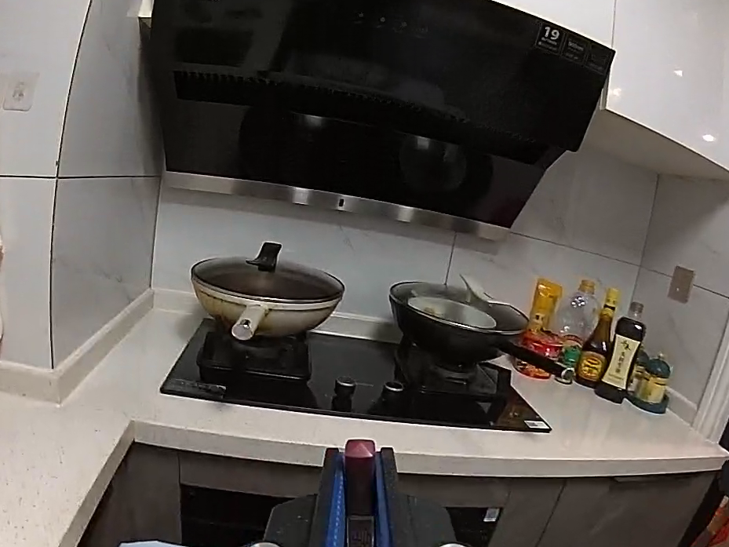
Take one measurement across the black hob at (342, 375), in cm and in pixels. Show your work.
Real size ≈ 75.0 cm
Edge pixels: (179, 356), (521, 396)
Apparent size = √((521 − 179)² + (396 − 356)²) = 344 px
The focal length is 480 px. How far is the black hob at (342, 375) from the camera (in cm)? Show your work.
Distance from the camera = focal length × real size / apparent size = 480 × 75.0 / 344 = 104.7 cm
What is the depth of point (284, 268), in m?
1.00
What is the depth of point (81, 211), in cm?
68.8
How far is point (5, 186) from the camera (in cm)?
55.9
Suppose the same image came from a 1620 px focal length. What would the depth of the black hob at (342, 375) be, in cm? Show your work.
Distance from the camera = focal length × real size / apparent size = 1620 × 75.0 / 344 = 353.2 cm
